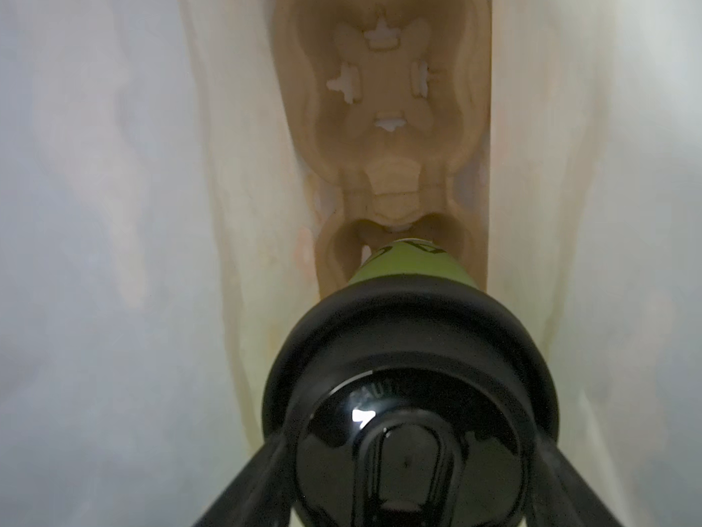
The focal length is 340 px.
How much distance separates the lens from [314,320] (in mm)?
97

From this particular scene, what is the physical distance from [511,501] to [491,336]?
41 millimetres

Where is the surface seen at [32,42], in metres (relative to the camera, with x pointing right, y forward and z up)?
(-0.184, 0.229, 0.122)

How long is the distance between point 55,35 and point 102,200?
0.296 feet

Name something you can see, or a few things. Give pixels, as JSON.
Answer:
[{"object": "cardboard cup tray", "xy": [376, 85]}, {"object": "green coffee cup", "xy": [408, 266]}]

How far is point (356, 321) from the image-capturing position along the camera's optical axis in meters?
0.094

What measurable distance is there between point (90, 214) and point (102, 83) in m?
0.079

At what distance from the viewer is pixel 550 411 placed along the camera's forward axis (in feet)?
0.292

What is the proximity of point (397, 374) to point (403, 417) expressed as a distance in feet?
0.033

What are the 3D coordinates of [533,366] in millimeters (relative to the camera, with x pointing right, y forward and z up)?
(50, 86, -26)

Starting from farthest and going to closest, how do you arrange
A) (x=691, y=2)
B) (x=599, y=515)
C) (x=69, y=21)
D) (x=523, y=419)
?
(x=69, y=21), (x=691, y=2), (x=523, y=419), (x=599, y=515)

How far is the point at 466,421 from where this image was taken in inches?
3.16

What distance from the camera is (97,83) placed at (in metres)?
0.231

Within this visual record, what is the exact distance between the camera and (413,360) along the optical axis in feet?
0.258

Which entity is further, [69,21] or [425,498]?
[69,21]

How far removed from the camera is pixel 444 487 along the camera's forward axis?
0.287 feet

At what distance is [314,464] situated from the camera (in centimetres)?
9.1

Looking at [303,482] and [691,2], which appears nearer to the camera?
[303,482]
